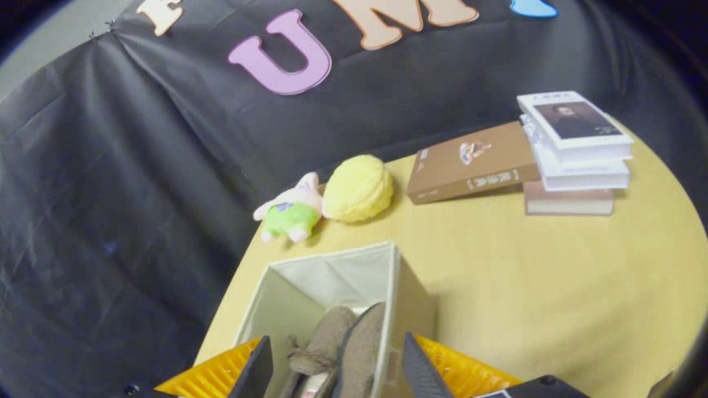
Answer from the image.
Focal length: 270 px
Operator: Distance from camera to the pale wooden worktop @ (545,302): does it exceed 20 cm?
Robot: Yep
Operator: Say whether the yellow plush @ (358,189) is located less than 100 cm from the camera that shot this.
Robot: Yep
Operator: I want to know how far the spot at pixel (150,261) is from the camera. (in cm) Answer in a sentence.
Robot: I'd estimate 69.5 cm.
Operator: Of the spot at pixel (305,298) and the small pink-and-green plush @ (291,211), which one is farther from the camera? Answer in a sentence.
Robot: That's the small pink-and-green plush @ (291,211).
